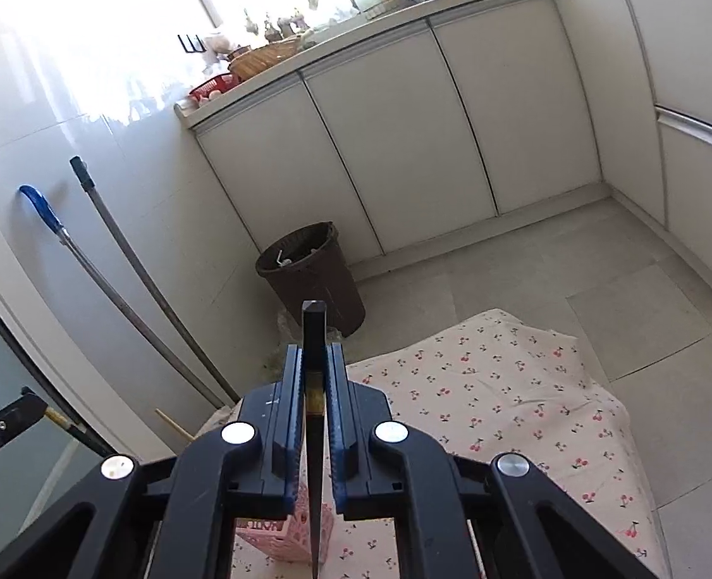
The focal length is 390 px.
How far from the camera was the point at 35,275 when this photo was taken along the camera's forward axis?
0.51m

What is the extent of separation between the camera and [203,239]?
41.25 inches

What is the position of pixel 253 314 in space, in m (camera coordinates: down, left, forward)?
(0.079, 0.317, 1.190)

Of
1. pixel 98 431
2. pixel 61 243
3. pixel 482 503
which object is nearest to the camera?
pixel 482 503

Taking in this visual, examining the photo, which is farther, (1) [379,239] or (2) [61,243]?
(1) [379,239]

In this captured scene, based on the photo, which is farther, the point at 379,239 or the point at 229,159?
the point at 379,239

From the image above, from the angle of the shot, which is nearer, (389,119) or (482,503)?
(482,503)

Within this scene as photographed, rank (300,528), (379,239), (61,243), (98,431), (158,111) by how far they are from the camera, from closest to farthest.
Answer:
(300,528) → (98,431) → (61,243) → (158,111) → (379,239)

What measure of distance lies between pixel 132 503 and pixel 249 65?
4.269 feet

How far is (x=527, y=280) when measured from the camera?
1.03 m

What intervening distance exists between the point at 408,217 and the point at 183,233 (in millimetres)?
686

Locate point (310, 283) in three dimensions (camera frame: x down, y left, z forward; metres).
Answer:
(-0.017, 0.123, 1.047)

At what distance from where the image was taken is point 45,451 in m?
0.36

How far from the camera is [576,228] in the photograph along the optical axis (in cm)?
110.7

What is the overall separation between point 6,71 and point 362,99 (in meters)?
0.93

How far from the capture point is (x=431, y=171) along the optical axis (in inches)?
44.62

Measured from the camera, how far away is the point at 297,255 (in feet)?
4.00

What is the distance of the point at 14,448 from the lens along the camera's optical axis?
32.0 centimetres

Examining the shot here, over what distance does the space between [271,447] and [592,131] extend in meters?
1.32

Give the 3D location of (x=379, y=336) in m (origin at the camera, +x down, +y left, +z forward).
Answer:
(0.136, -0.067, 1.116)

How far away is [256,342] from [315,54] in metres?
0.87

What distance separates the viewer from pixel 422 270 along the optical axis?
1302mm

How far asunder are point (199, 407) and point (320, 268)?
478 millimetres
